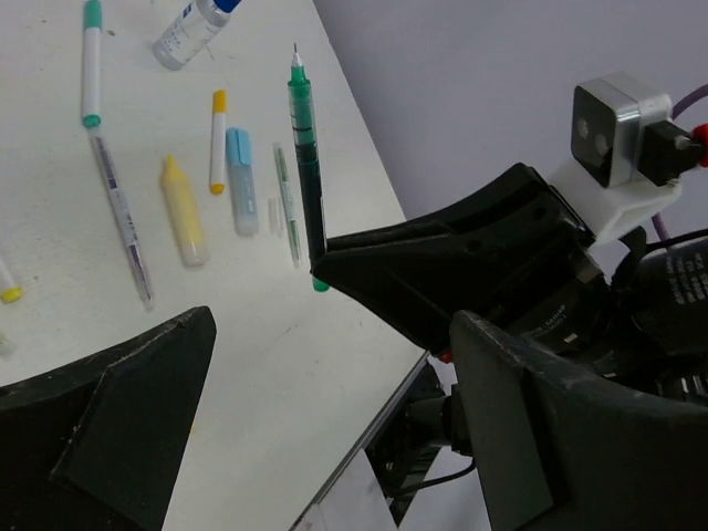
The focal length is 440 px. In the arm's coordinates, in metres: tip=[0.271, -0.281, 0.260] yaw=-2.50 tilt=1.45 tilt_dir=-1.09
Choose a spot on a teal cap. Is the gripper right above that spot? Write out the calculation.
Teal cap: at (90, 21)
Where the gripper would land: (59, 402)
Offset right in the image ≈ -0.071 m, ignoring height (the point only appears right of the landing spot because of the viewpoint)
Offset up in the image ≈ 0.306 m
Image right, in the arm's axes = (cos(yaw), sin(yaw)) = (cos(-2.50), sin(-2.50)) = (-0.801, -0.598)
Image up, in the arm's axes = (-sin(yaw), cos(yaw)) = (0.598, -0.801)
Move = offset right * image right + offset up * image up = -0.071 * (-0.801, -0.598) + 0.306 * (0.598, -0.801) = (0.240, -0.203) m
New position = tip + move = (0.271, -0.281) + (0.240, -0.203) = (0.511, -0.484) m
Distance to move = sqrt(0.240^2 + (-0.203)^2) = 0.314 m
Lined up (within 0.02 m)? 0.314 >= 0.02, so no
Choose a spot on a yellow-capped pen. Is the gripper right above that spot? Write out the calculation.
Yellow-capped pen: at (217, 179)
Where the gripper would land: (59, 402)
Offset right in the image ≈ 0.074 m
Offset up in the image ≈ 0.224 m
Image right, in the arm's axes = (cos(yaw), sin(yaw)) = (cos(-2.50), sin(-2.50)) = (-0.801, -0.598)
Image up, in the arm's axes = (-sin(yaw), cos(yaw)) = (0.598, -0.801)
Move = offset right * image right + offset up * image up = 0.074 * (-0.801, -0.598) + 0.224 * (0.598, -0.801) = (0.075, -0.224) m
New position = tip + move = (0.271, -0.281) + (0.075, -0.224) = (0.346, -0.505) m
Distance to move = sqrt(0.075^2 + (-0.224)^2) = 0.236 m
Lined up (within 0.02 m)? 0.236 >= 0.02, so no
